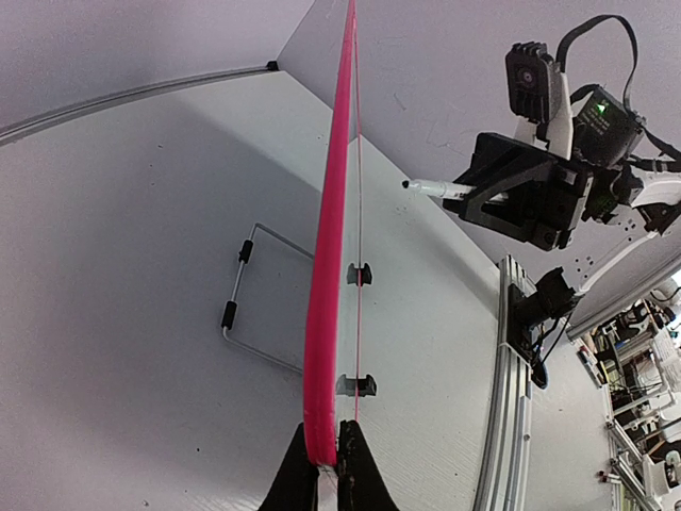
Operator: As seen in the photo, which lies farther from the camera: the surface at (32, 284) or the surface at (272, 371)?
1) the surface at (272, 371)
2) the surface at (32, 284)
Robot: 1
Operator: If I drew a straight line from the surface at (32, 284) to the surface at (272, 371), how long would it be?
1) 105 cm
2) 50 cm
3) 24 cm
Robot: 3
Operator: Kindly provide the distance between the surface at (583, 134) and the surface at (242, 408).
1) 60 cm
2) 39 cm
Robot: 2
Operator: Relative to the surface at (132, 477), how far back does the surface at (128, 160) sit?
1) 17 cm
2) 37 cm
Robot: 1
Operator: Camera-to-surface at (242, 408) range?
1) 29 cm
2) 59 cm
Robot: 1
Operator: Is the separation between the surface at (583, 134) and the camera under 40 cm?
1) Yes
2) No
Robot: 1
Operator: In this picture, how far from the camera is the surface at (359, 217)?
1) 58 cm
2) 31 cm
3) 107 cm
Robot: 1
